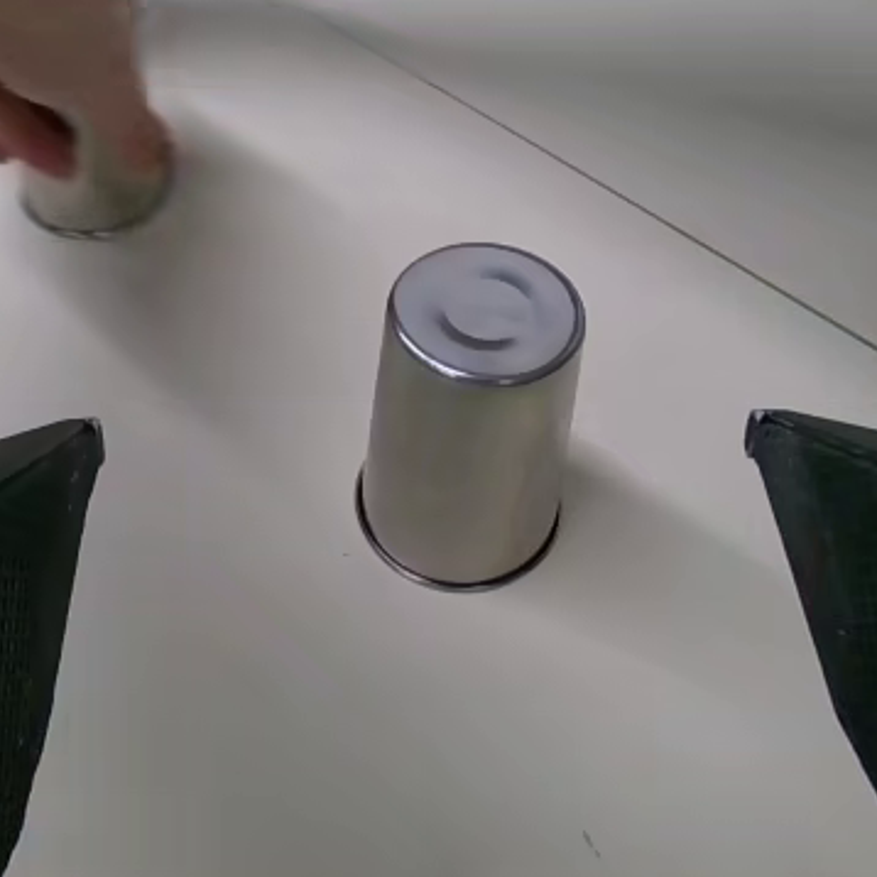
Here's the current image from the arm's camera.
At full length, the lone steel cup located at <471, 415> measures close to 8.8 cm.
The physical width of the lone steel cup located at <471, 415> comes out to 4.6 cm.
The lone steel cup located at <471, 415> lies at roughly 21.0 cm from the camera.
